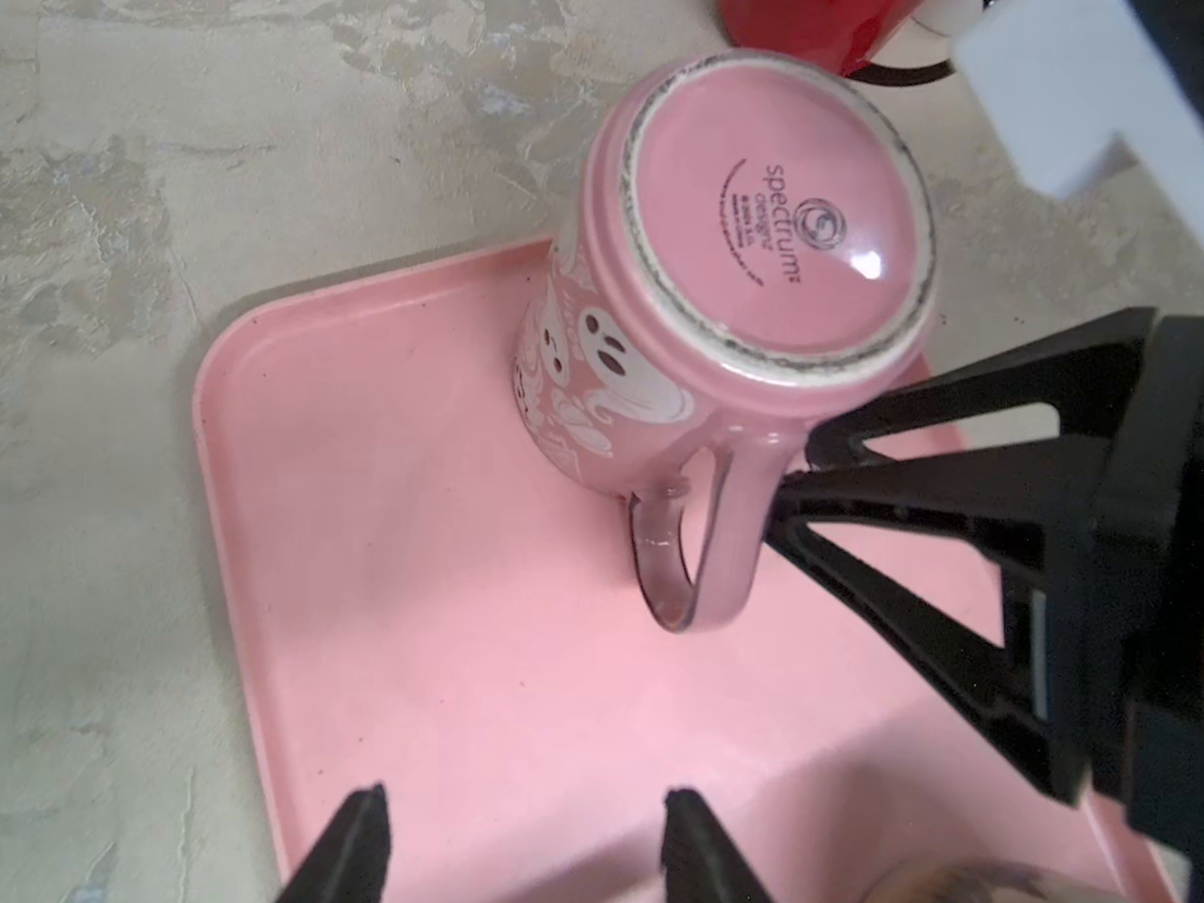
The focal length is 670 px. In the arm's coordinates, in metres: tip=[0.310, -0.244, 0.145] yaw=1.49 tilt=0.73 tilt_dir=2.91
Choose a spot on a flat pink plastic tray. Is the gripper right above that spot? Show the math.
Flat pink plastic tray: at (436, 632)
Spot straight below the gripper: (465, 655)
Offset right in the picture: about -0.010 m
Offset up in the picture: about 0.006 m
Picture right, in the arm's axes = (cos(yaw), sin(yaw)) = (cos(1.49), sin(1.49)) = (0.081, 0.997)
Picture up, in the arm's axes = (-sin(yaw), cos(yaw)) = (-0.997, 0.081)
Move = offset right * picture right + offset up * picture up = -0.010 * (0.081, 0.997) + 0.006 * (-0.997, 0.081) = (-0.007, -0.009) m
New position = tip + move = (0.310, -0.244) + (-0.007, -0.009) = (0.303, -0.253) m
Length of the move = sqrt((-0.007)^2 + (-0.009)^2) = 0.011 m
Lined up (within 0.02 m)? 0.011 < 0.02, so yes
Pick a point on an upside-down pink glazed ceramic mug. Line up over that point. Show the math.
Upside-down pink glazed ceramic mug: at (745, 222)
Spot straight below the gripper: (465, 655)
Offset right in the picture: about 0.052 m
Offset up in the picture: about 0.092 m
Picture right, in the arm's axes = (cos(yaw), sin(yaw)) = (cos(1.49), sin(1.49)) = (0.081, 0.997)
Picture up, in the arm's axes = (-sin(yaw), cos(yaw)) = (-0.997, 0.081)
Move = offset right * picture right + offset up * picture up = 0.052 * (0.081, 0.997) + 0.092 * (-0.997, 0.081) = (-0.088, 0.059) m
New position = tip + move = (0.310, -0.244) + (-0.088, 0.059) = (0.222, -0.185) m
Length of the move = sqrt((-0.088)^2 + 0.059^2) = 0.106 m
Lined up already (within 0.02 m)? 0.106 >= 0.02, so no
